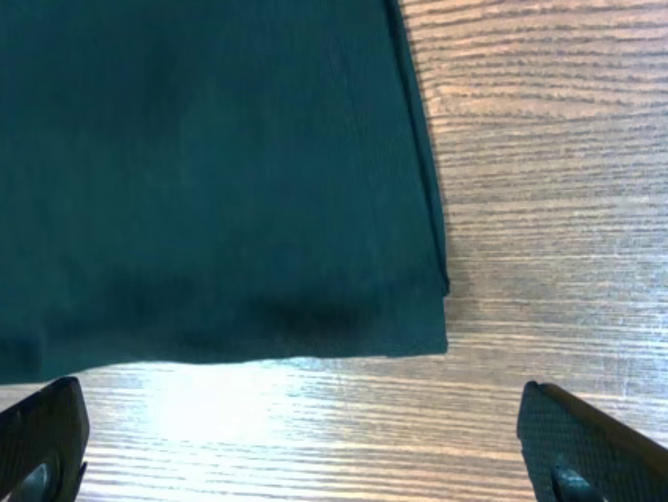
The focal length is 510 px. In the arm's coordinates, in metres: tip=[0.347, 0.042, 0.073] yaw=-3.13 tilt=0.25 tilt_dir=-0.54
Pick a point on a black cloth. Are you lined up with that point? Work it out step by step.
Black cloth: pixel (127, 181)
Going straight down, the gripper lands at: (368, 250)
Error right in the image ≈ -0.091 m
Error up in the image ≈ 0.019 m
Image right, in the arm's axes = (cos(yaw), sin(yaw)) = (cos(-3.13), sin(-3.13)) = (-1.000, -0.012)
Image up, in the arm's axes = (-sin(yaw), cos(yaw)) = (0.012, -1.000)
Move = error right * image right + error up * image up = -0.091 * (-1.000, -0.012) + 0.019 * (0.012, -1.000) = (0.091, -0.018) m
Target = tip + move = (0.347, 0.042) + (0.091, -0.018) = (0.438, 0.024) m
Distance to move = sqrt(0.091^2 + (-0.018)^2) = 0.093 m
Lined up (within 0.02 m)? 0.093 >= 0.02, so no
